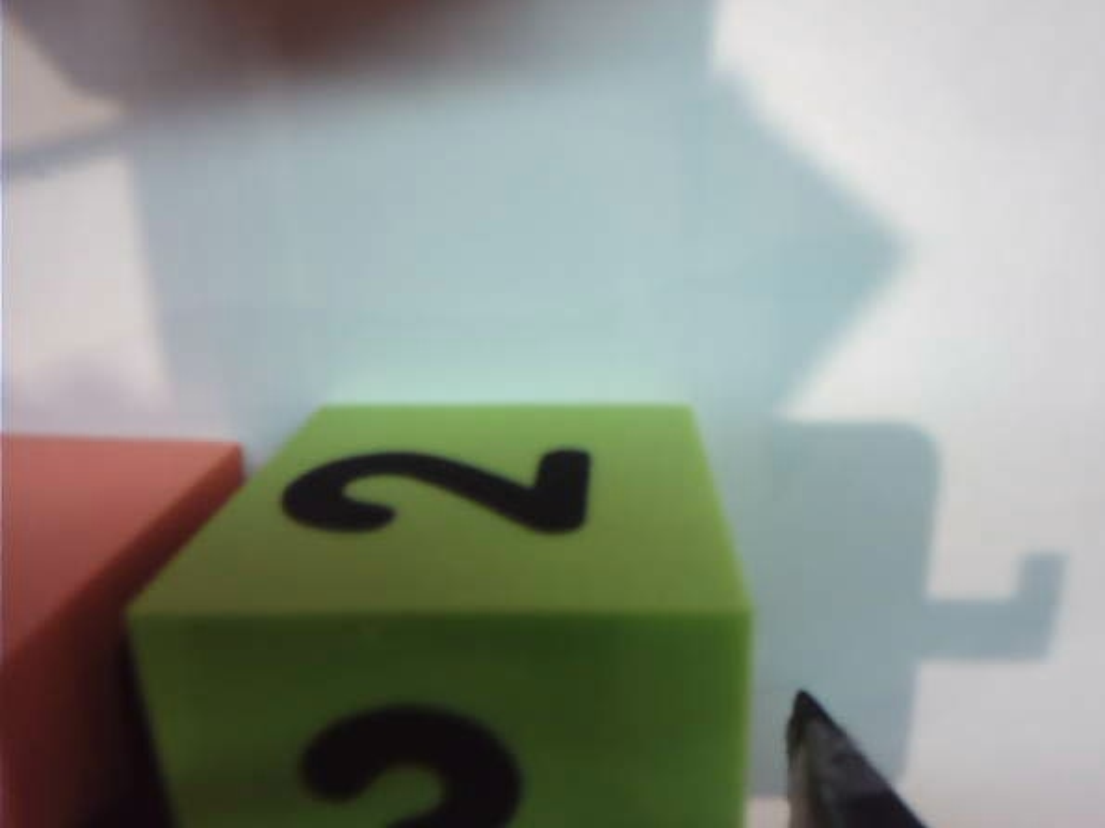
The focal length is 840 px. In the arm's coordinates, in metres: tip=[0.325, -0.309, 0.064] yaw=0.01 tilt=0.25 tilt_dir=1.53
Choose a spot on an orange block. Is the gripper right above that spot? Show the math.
Orange block: at (101, 511)
Where the gripper would land: (544, 597)
Error right in the picture ≈ -0.046 m
Error up in the picture ≈ 0.022 m
Picture right, in the arm's axes = (cos(yaw), sin(yaw)) = (cos(0.01), sin(0.01)) = (1.000, 0.010)
Picture up, in the arm's axes = (-sin(yaw), cos(yaw)) = (-0.010, 1.000)
Move = error right * picture right + error up * picture up = -0.046 * (1.000, 0.010) + 0.022 * (-0.010, 1.000) = (-0.046, 0.022) m
New position = tip + move = (0.325, -0.309) + (-0.046, 0.022) = (0.279, -0.287) m
Distance to move = sqrt((-0.046)^2 + 0.022^2) = 0.051 m
Lined up (within 0.02 m)? 0.051 >= 0.02, so no
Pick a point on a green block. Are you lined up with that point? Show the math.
Green block: at (459, 615)
Where the gripper would land: (544, 597)
Error right in the picture ≈ -0.003 m
Error up in the picture ≈ 0.027 m (as if seen from straight overhead; perspective puts the point's pixel below the landing spot)
Picture right, in the arm's axes = (cos(yaw), sin(yaw)) = (cos(0.01), sin(0.01)) = (1.000, 0.010)
Picture up, in the arm's axes = (-sin(yaw), cos(yaw)) = (-0.010, 1.000)
Move = error right * picture right + error up * picture up = -0.003 * (1.000, 0.010) + 0.027 * (-0.010, 1.000) = (-0.003, 0.027) m
New position = tip + move = (0.325, -0.309) + (-0.003, 0.027) = (0.322, -0.282) m
Distance to move = sqrt((-0.003)^2 + 0.027^2) = 0.027 m
Lined up (within 0.02 m)? 0.027 >= 0.02, so no
